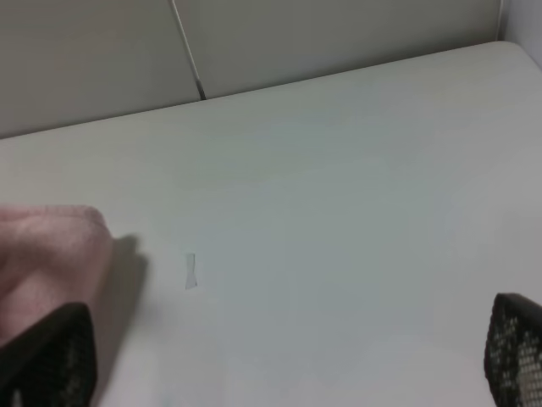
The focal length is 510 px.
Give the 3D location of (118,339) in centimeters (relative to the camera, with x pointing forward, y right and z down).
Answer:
(44.8, -13.2, 11.6)

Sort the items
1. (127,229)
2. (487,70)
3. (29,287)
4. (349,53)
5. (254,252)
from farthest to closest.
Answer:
(349,53)
(487,70)
(127,229)
(254,252)
(29,287)

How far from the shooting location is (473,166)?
51.1 centimetres

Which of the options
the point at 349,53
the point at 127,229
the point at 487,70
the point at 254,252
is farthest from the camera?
the point at 349,53

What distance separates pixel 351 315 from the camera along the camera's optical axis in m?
0.42

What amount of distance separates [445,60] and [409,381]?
0.43 meters

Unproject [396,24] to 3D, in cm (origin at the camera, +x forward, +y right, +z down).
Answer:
(65.5, 15.7, -22.8)

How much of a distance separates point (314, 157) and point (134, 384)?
11.56 inches

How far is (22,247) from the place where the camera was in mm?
468

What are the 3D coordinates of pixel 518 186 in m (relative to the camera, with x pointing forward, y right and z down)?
(0.482, 0.228, -0.017)

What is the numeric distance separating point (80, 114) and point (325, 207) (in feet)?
1.32

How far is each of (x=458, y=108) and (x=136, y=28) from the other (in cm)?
39.2

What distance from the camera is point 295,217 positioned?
50.9cm

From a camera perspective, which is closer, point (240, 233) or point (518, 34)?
point (240, 233)

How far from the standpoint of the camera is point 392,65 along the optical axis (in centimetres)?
66.2

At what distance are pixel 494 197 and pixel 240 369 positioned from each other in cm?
27.5

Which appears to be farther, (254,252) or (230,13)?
(230,13)

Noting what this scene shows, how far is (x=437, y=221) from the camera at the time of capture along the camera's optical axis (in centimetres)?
47.1

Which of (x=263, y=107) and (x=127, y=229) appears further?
(x=263, y=107)

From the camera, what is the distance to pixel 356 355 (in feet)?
1.29

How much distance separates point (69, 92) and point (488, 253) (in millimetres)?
555

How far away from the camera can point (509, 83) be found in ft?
1.94

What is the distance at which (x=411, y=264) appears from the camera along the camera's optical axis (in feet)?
1.46
